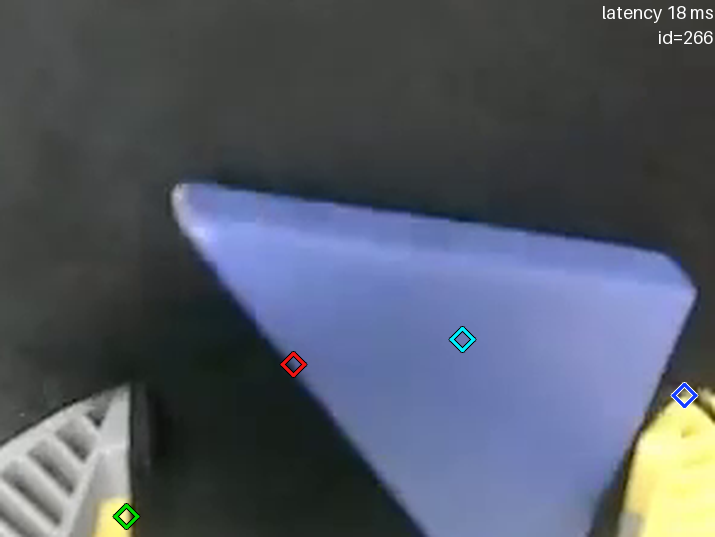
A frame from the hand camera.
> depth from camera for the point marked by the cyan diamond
Around 4.3 inches.
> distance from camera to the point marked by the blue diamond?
That's 4.7 inches.
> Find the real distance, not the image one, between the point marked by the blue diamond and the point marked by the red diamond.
I'd say 1.6 inches.
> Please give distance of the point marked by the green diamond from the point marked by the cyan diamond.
~1.5 inches
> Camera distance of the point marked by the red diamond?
Approximately 4.3 inches.
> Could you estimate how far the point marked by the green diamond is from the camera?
The point marked by the green diamond sits about 4.2 inches away.
